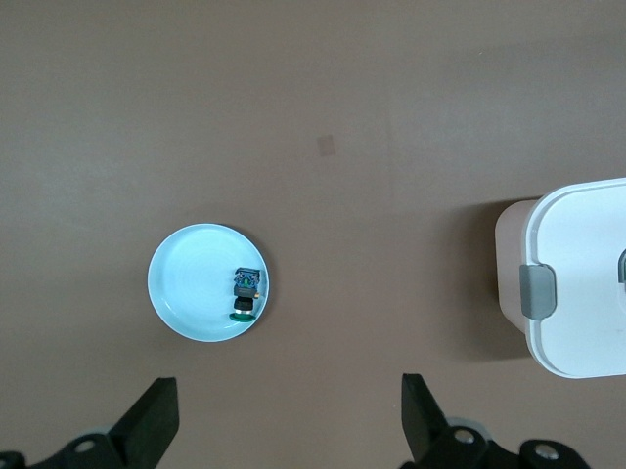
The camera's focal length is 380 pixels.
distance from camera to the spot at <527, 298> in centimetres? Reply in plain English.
The depth is 45.0 cm.

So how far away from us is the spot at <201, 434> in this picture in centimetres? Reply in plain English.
Its depth is about 62.5 cm.

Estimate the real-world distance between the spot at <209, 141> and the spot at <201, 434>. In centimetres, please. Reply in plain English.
Straight line: 47.6 cm.

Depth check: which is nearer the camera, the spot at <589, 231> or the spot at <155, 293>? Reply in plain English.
The spot at <589, 231> is closer.

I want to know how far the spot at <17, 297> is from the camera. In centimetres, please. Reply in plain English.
It's 59.7 cm away.

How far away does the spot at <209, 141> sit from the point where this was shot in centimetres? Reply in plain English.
It's roughly 57.0 cm from the lens.

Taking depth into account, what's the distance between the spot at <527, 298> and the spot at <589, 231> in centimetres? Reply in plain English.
~10.3 cm

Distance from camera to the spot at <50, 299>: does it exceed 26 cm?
Yes.

